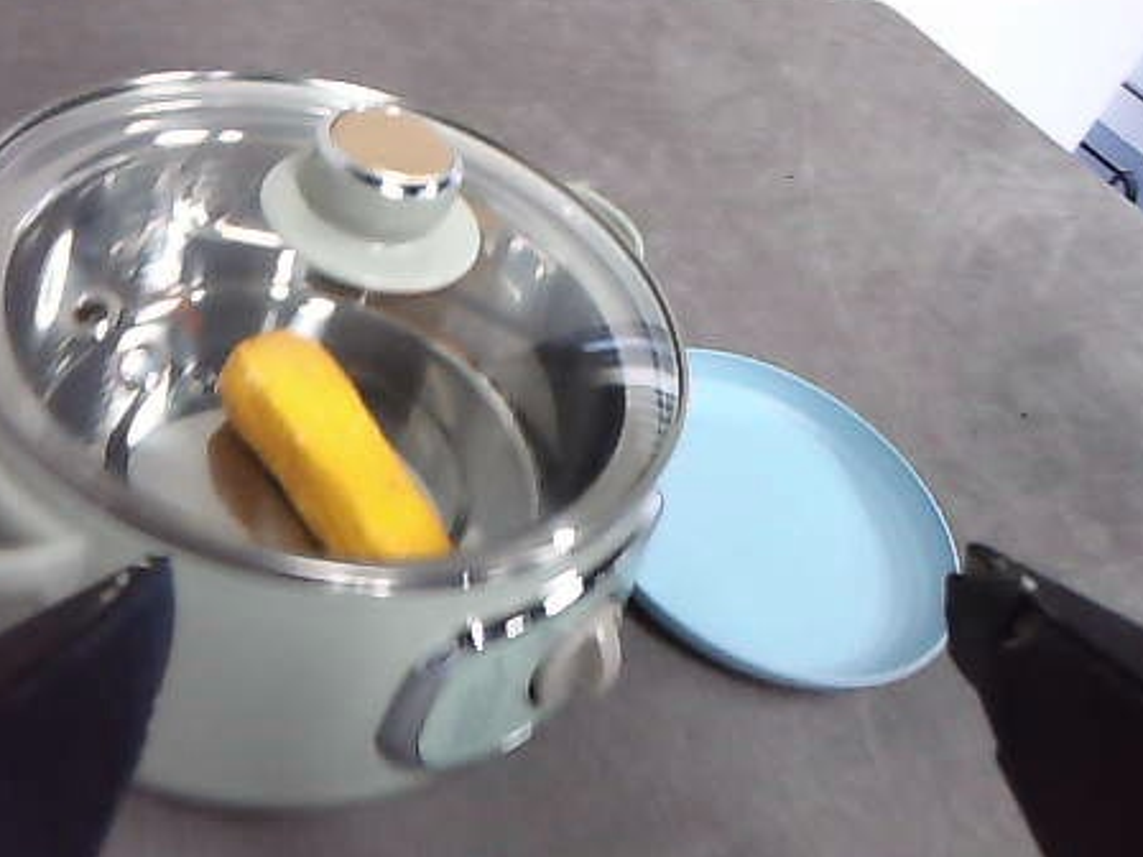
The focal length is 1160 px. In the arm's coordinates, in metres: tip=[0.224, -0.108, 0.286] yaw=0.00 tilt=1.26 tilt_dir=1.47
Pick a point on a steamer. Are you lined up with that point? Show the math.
Steamer: pixel (297, 503)
Spot straight below the gripper: below the image
Offset right in the image ≈ -0.031 m
Offset up in the image ≈ 0.194 m
Image right, in the arm's axes = (cos(yaw), sin(yaw)) = (cos(0.00), sin(0.00)) = (1.000, 0.000)
Image up, in the arm's axes = (-sin(yaw), cos(yaw)) = (0.000, 1.000)
Move = offset right × image right + offset up × image up = -0.031 × (1.000, 0.000) + 0.194 × (0.000, 1.000) = (-0.031, 0.194) m
New position = tip + move = (0.224, -0.108) + (-0.031, 0.194) = (0.193, 0.086) m
Distance to move = √((-0.031)² + 0.194²) = 0.196 m
Lined up (within 0.02 m)? 0.196 ≥ 0.02, so no
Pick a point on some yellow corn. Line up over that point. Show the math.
Yellow corn: pixel (332, 450)
Spot straight below the gripper: below the image
Offset right in the image ≈ -0.024 m
Offset up in the image ≈ 0.201 m
Image right, in the arm's axes = (cos(yaw), sin(yaw)) = (cos(0.00), sin(0.00)) = (1.000, 0.000)
Image up, in the arm's axes = (-sin(yaw), cos(yaw)) = (0.000, 1.000)
Move = offset right × image right + offset up × image up = -0.024 × (1.000, 0.000) + 0.201 × (0.000, 1.000) = (-0.024, 0.201) m
New position = tip + move = (0.224, -0.108) + (-0.024, 0.201) = (0.200, 0.093) m
Distance to move = √((-0.024)² + 0.201²) = 0.202 m
Lined up before the move (within 0.02 m)? 0.202 ≥ 0.02, so no
